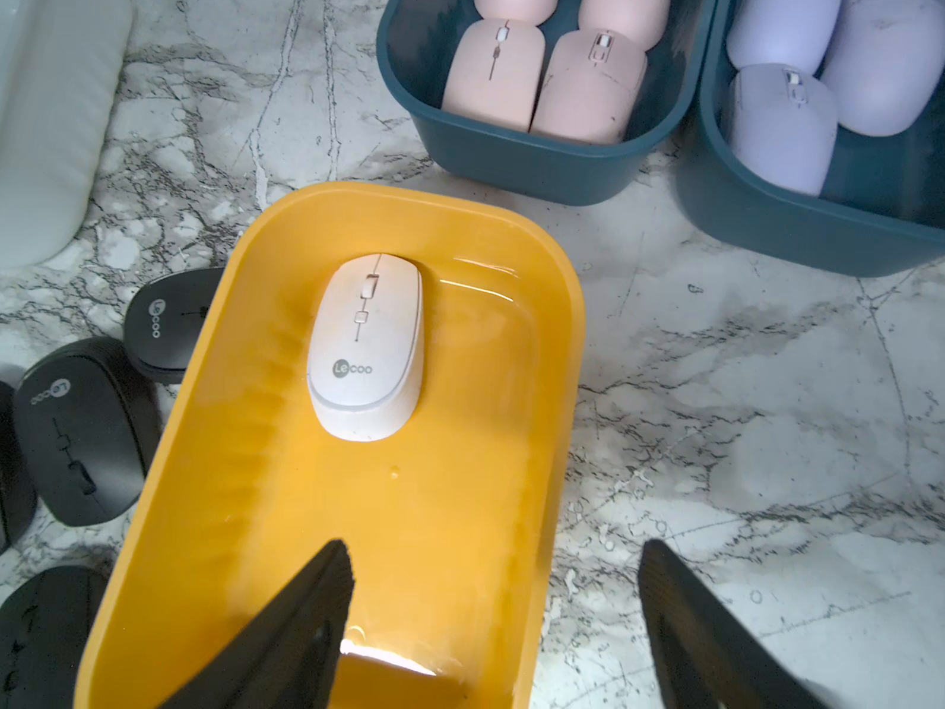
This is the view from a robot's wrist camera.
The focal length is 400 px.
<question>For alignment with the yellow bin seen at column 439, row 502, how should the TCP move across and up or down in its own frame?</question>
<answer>3.4 cm to the left and 8.1 cm down</answer>
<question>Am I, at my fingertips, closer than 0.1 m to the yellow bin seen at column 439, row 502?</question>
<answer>no</answer>
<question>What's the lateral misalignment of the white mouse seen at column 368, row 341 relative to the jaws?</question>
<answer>7.0 cm to the left</answer>
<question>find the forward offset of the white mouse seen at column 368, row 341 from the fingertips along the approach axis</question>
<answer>about 12.4 cm</answer>
